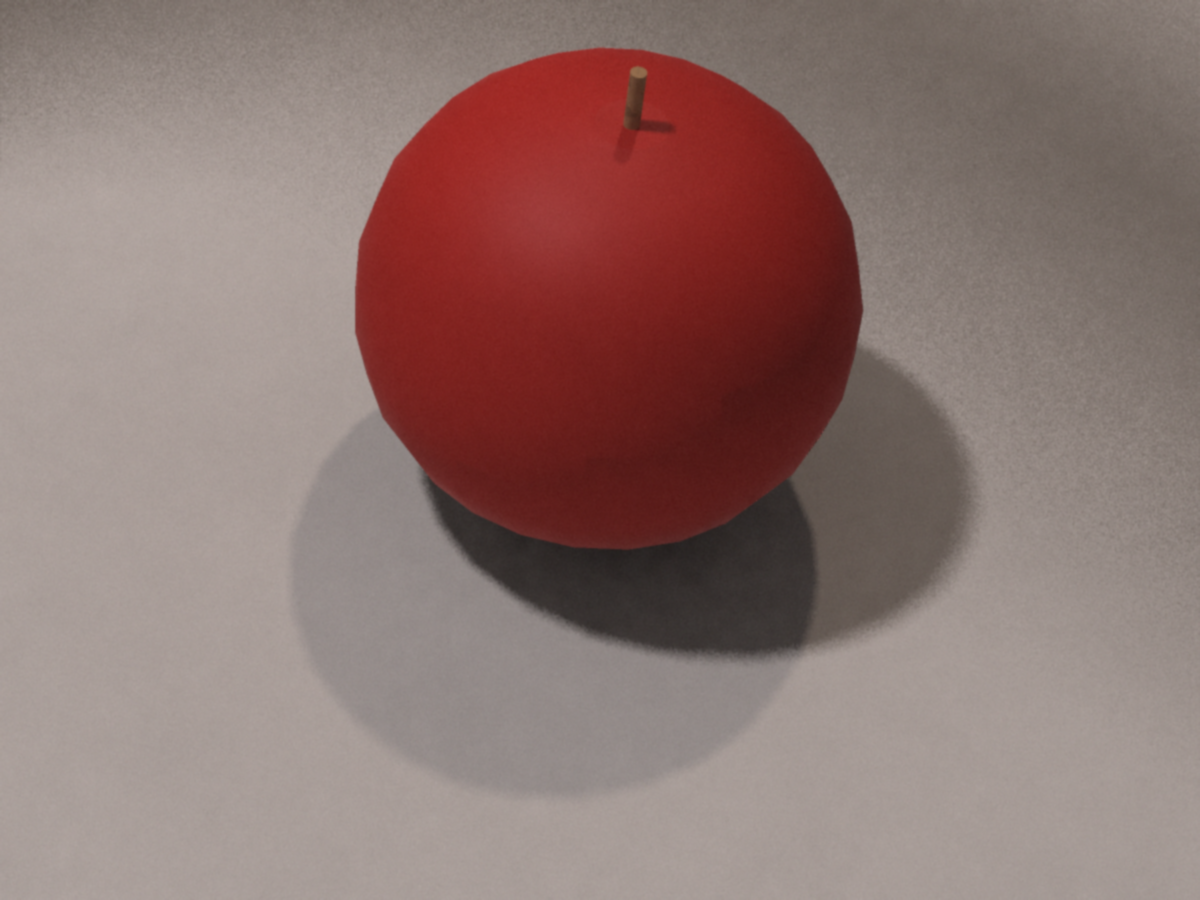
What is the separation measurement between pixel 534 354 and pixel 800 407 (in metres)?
0.043

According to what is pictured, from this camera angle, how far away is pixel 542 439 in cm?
69.8

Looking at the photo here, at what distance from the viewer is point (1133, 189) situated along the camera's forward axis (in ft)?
2.663

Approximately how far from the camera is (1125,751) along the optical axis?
72.2 cm

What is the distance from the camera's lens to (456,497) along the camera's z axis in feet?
2.374

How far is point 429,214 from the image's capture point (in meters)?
0.703

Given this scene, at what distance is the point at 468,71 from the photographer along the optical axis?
81.6 cm

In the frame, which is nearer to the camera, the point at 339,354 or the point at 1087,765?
the point at 1087,765

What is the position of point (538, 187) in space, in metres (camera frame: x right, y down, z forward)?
(-0.009, -0.038, 0.696)

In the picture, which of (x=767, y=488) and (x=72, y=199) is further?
(x=72, y=199)

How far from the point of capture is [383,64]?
816mm

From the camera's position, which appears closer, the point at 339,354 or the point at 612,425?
the point at 612,425

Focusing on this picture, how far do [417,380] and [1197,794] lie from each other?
0.133 m

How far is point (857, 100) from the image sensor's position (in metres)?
0.821

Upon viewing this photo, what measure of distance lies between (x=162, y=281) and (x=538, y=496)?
9.7 cm

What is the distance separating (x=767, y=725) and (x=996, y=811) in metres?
0.037

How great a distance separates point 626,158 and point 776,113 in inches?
1.40

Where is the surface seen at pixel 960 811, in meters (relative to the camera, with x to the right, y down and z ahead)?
(0.054, 0.054, 0.710)

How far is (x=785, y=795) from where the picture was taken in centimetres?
70.9

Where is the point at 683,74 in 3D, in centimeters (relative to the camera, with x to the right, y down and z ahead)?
(1.3, -5.6, 71.6)
